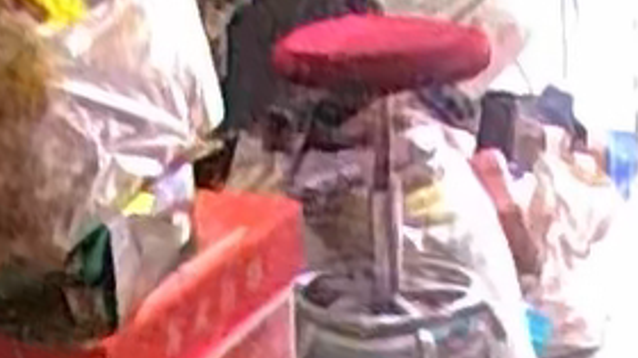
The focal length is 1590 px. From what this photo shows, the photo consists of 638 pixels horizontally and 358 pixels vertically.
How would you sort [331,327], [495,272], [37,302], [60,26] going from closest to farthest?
[60,26] → [37,302] → [331,327] → [495,272]

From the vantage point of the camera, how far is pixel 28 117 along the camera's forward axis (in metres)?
1.499

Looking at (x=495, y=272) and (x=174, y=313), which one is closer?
(x=174, y=313)

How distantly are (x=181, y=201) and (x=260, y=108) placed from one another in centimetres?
90.4

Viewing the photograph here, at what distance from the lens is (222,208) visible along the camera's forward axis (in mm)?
2023

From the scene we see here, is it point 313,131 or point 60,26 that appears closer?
point 60,26

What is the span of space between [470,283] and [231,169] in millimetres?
505

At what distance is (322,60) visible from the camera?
99.50 inches

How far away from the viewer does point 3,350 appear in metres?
1.687

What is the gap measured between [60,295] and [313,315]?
824mm

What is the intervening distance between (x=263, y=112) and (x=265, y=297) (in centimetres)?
91.2

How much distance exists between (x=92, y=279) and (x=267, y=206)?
44.0 centimetres

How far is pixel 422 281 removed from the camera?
2662mm

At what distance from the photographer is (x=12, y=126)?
59.66 inches

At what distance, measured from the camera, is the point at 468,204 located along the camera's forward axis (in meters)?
2.850

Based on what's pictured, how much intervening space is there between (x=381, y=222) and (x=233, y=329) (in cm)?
83.0

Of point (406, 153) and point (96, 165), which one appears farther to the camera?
point (406, 153)

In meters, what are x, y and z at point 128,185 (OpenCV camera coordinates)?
(-0.205, 0.007, 1.705)

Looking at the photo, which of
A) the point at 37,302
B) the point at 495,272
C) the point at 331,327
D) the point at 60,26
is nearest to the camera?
the point at 60,26

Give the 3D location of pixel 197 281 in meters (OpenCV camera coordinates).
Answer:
(-0.140, 0.118, 1.820)

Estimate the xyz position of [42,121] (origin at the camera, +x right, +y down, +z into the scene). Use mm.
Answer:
(-262, -54, 1498)

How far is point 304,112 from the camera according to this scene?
8.684ft

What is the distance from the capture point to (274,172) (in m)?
2.791
